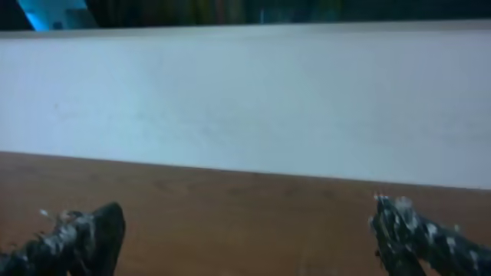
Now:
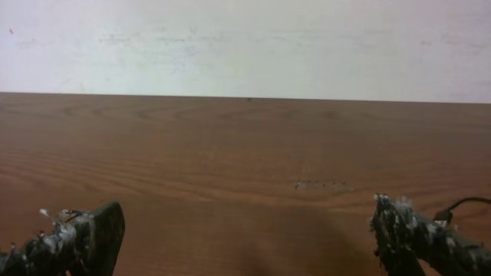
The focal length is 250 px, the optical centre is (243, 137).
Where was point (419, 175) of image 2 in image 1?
hidden
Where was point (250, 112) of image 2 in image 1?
[257, 188]
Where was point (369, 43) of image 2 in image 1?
[362, 133]
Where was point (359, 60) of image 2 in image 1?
[354, 147]
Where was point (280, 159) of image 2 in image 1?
[283, 241]
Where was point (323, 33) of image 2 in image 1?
[322, 123]
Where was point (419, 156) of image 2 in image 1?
hidden
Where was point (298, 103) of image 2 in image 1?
[300, 181]
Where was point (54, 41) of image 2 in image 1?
[89, 115]
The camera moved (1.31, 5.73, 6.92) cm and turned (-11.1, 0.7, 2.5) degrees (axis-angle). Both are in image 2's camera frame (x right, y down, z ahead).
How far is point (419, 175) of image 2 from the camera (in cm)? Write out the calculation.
In image 1: hidden, so can't triangulate
Estimated depth ≈ 35.6 cm
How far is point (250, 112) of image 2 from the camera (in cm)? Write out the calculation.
In image 1: (257, 188)
Lens distortion: small
Without the rotation = (257, 188) rotated by (11.1, -0.7, -2.5) degrees = (255, 138)
Shift in y = 138 - 112 = 26 px
Pixels from centre = 138 - 137 = 1 px
Depth = (focal length · move down - pixels from centre · move ahead) / shift = (250 · 5.73 - 1 · 6.92) / 26 = (1432.5 - 6.92) / 26 = 1425.58 / 26 = 54.8 cm
